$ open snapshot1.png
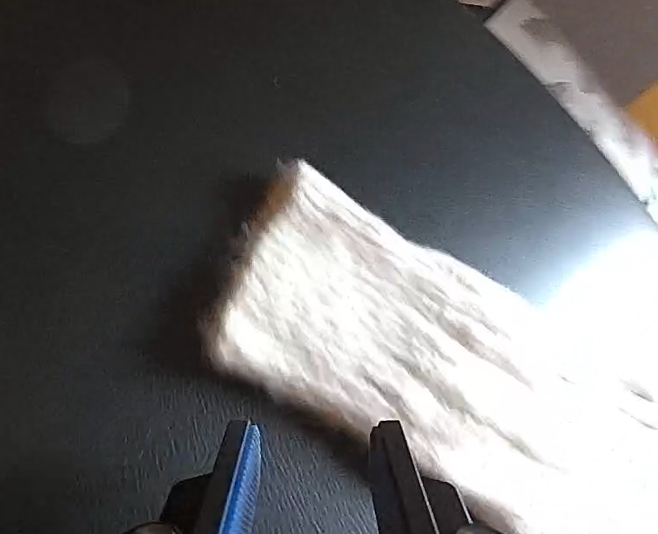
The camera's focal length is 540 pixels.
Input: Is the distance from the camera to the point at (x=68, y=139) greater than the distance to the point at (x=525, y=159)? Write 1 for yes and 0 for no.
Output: 0
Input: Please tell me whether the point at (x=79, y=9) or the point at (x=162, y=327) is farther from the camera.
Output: point at (x=79, y=9)
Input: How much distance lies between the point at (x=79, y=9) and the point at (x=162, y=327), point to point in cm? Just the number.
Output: 14.4
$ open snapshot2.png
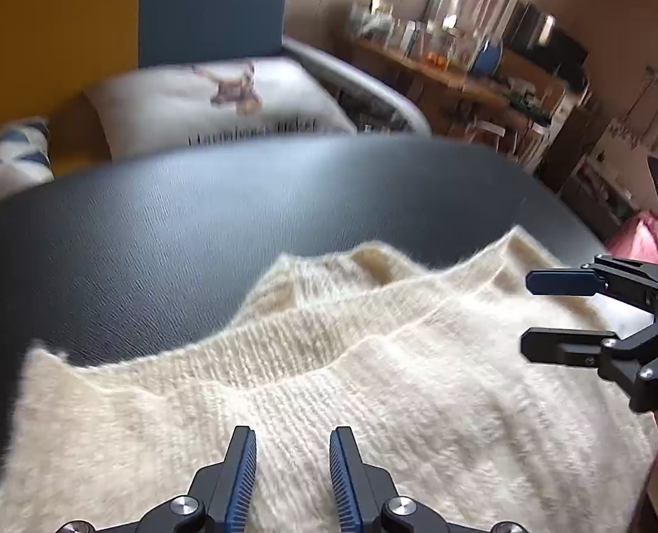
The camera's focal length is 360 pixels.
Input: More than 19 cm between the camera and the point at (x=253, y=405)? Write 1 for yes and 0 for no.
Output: 0
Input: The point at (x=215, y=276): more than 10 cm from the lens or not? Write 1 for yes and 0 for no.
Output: 1
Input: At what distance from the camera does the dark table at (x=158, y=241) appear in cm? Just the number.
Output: 23.5
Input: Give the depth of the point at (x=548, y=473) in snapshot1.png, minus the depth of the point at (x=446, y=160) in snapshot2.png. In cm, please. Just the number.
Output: -31.1
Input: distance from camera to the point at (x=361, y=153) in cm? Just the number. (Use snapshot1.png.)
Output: 22.9
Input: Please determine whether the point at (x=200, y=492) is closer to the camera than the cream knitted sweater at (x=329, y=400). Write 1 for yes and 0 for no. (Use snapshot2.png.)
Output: 1
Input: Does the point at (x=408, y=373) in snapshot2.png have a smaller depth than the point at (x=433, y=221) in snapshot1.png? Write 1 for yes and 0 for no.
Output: 1
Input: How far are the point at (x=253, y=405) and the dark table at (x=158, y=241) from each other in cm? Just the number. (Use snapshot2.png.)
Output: 14.6
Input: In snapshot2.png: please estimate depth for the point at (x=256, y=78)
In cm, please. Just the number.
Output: 67.6
